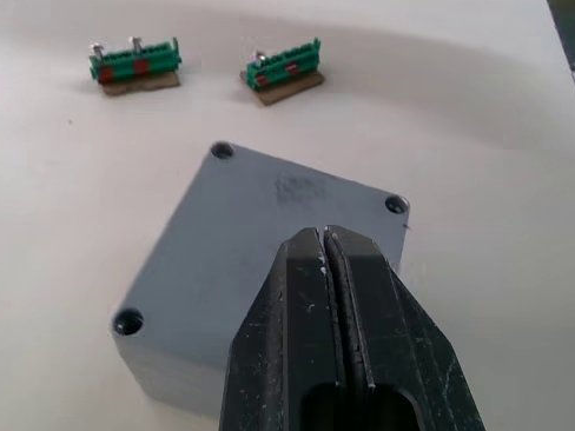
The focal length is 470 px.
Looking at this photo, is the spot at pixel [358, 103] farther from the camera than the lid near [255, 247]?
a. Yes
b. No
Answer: a
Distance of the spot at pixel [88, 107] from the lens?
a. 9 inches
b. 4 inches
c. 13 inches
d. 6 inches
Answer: a
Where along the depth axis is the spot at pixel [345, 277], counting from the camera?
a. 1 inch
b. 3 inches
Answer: b
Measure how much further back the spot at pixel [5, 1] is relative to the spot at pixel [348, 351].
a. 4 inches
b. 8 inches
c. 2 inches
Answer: b
